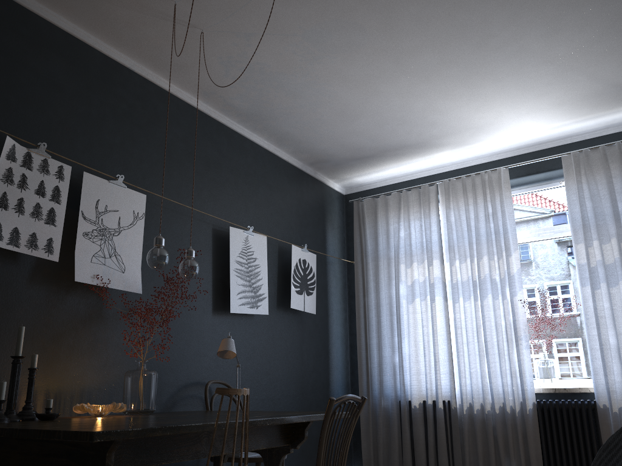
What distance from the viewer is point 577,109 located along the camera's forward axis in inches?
171

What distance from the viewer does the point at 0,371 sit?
262cm

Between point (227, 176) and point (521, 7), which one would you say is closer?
point (521, 7)

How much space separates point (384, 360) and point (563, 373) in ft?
5.14

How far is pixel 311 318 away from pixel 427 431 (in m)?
1.43

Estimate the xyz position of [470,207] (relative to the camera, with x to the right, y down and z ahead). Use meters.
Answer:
(1.48, -0.32, 5.01)

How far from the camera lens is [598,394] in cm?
412

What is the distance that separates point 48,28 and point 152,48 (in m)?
0.61

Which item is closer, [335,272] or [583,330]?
[583,330]

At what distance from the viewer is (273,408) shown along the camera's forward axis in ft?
14.3

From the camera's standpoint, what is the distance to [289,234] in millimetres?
4961

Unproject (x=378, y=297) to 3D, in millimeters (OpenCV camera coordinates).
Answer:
(664, 549, 5326)

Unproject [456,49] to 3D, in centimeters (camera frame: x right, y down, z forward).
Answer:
(96, -127, 356)

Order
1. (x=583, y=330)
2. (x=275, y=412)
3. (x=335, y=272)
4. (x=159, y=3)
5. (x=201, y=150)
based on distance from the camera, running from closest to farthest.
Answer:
(x=275, y=412), (x=159, y=3), (x=201, y=150), (x=583, y=330), (x=335, y=272)

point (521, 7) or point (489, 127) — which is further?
point (489, 127)

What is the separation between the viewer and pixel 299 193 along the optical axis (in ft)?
17.1

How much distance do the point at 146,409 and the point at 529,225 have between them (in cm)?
379

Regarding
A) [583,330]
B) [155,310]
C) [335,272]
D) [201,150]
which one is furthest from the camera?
[335,272]

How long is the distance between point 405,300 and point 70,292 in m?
3.15

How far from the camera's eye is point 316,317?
16.8 ft

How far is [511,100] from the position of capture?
13.8ft

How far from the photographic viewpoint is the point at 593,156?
14.8 ft

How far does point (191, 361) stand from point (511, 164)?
3410 millimetres
